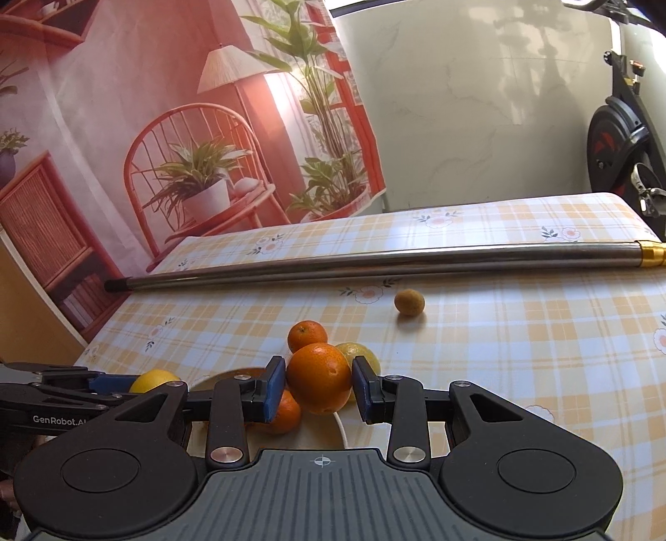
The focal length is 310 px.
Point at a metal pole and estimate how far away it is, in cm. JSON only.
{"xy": [558, 254], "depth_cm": 24.8}
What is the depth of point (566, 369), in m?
0.185
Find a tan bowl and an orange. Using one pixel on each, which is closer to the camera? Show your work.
Tan bowl: at (317, 433), depth ≈ 22.1 cm
Orange: at (317, 371), depth ≈ 13.6 cm
Compare the depths: 13.6 < 22.1
Closer: orange
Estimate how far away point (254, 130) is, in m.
0.834
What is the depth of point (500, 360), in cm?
22.1
